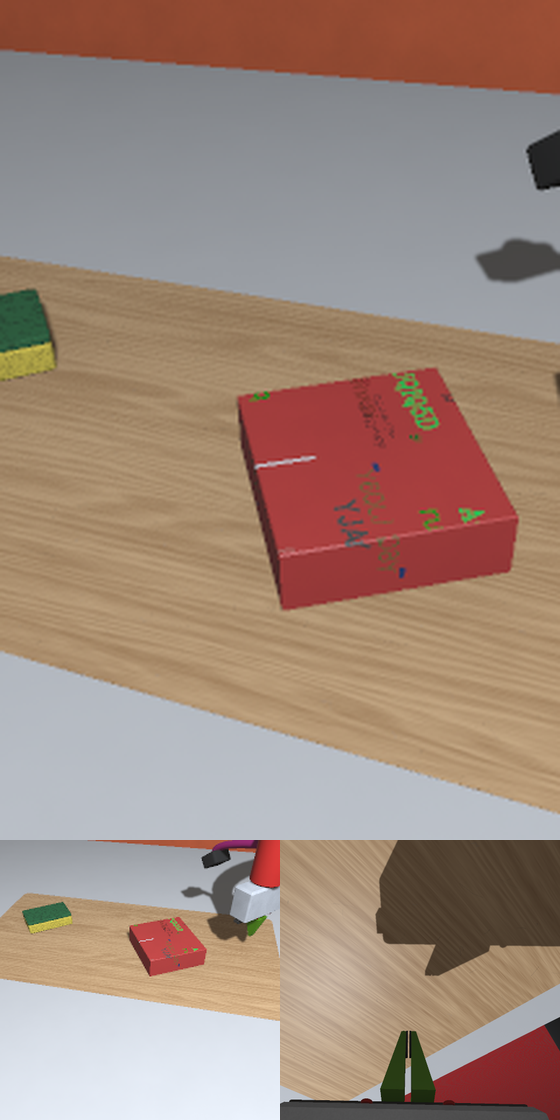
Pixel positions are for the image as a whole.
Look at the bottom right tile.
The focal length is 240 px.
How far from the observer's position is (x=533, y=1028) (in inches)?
7.65

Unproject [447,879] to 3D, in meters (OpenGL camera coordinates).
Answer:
(0.014, 0.052, -0.124)

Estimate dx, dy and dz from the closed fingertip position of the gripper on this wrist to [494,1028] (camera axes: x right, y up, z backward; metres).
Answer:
(0.067, -0.007, -0.047)

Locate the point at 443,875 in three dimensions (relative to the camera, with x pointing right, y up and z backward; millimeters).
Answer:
(12, 54, -122)

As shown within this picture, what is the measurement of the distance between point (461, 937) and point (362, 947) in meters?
0.062

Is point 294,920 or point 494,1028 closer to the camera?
point 294,920

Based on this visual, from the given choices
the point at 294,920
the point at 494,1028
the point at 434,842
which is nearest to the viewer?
the point at 434,842

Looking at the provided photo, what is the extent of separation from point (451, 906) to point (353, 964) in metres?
0.071

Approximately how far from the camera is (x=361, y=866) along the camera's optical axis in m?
0.118

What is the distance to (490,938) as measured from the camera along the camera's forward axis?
14.5 centimetres

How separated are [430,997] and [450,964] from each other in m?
0.031

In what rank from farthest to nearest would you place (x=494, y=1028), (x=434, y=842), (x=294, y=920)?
(x=494, y=1028)
(x=294, y=920)
(x=434, y=842)

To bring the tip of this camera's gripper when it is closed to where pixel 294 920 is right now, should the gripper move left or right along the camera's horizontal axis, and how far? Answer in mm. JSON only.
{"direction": "left", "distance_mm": 66}

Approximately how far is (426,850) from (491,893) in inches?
1.62

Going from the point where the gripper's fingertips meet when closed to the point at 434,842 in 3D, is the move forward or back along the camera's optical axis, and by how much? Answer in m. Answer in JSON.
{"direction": "back", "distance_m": 0.033}

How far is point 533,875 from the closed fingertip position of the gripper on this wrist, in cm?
11.0

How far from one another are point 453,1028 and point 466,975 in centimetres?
5.2

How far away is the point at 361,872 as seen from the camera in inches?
4.72

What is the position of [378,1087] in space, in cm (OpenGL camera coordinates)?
(-4.3, -11.3, -24.5)

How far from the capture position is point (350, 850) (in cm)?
11.4

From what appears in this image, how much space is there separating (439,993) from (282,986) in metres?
0.112

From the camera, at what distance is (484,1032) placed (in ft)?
0.644

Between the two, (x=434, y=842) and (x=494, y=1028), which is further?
(x=494, y=1028)

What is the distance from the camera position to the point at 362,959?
0.495 ft

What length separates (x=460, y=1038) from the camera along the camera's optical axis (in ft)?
0.656

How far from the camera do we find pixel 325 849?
113mm

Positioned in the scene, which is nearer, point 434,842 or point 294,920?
point 434,842
